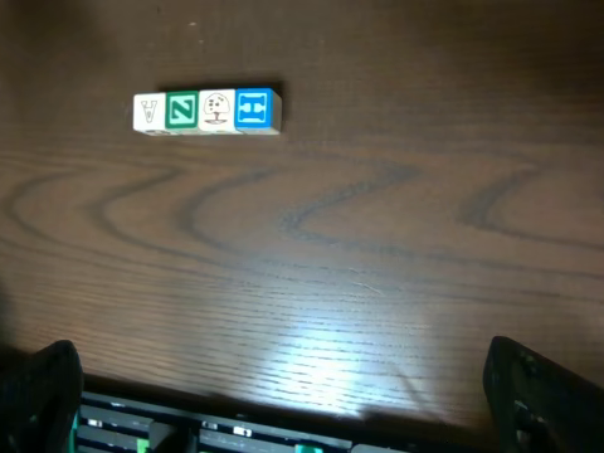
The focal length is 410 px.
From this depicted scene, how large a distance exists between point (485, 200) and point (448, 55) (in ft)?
0.356

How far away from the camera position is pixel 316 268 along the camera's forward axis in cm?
33.2

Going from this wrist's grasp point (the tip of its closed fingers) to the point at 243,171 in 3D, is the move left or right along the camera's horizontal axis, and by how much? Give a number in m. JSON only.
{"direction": "left", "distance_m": 0.043}

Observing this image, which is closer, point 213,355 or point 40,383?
point 40,383

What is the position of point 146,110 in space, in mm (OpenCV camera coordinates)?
(-127, -95, 324)

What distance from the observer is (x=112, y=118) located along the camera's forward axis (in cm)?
36.9

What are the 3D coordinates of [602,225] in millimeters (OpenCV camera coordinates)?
(201, 0, 287)

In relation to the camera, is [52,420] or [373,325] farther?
[373,325]

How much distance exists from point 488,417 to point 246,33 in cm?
35.4

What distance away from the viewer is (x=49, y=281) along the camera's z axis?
39.5 centimetres

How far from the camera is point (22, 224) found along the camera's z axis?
399mm

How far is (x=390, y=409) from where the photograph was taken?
0.324 m

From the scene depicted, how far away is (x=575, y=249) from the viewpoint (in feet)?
0.954

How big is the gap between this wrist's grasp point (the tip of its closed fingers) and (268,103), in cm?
24.0

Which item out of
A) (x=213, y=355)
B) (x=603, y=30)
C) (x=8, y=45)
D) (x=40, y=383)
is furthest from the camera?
(x=8, y=45)

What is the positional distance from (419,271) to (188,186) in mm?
205

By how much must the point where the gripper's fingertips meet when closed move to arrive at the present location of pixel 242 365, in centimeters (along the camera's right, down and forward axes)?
(-4.5, 8.6, 25.6)

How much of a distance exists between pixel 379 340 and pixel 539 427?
0.252m

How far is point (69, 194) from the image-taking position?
0.384 meters

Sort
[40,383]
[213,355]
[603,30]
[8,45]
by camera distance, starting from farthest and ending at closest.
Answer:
[8,45]
[213,355]
[603,30]
[40,383]

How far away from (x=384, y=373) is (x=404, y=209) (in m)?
0.128

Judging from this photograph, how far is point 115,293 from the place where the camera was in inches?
14.86

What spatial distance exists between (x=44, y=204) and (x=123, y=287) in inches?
4.79

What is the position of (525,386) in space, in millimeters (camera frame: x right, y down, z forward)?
(42, 30, 80)

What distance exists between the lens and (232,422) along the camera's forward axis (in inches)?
13.53

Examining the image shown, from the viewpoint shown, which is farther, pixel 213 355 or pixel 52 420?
pixel 213 355

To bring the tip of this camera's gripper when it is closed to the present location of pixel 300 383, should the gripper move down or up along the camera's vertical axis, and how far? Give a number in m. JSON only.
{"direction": "down", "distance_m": 0.096}
